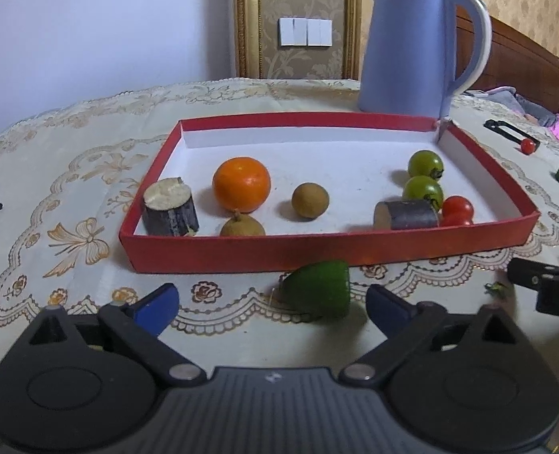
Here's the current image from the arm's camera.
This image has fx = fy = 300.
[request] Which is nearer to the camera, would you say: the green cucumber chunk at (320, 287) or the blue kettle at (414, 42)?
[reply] Looks like the green cucumber chunk.
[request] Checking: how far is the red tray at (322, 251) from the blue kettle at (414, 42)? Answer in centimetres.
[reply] roughly 34.1 cm
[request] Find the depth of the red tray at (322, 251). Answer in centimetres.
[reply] Approximately 16.8 cm.
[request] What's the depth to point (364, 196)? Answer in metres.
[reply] Depth: 0.243 m.
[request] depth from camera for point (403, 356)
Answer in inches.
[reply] 2.6 in from the camera.
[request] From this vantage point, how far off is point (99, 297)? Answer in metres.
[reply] 0.157 m.
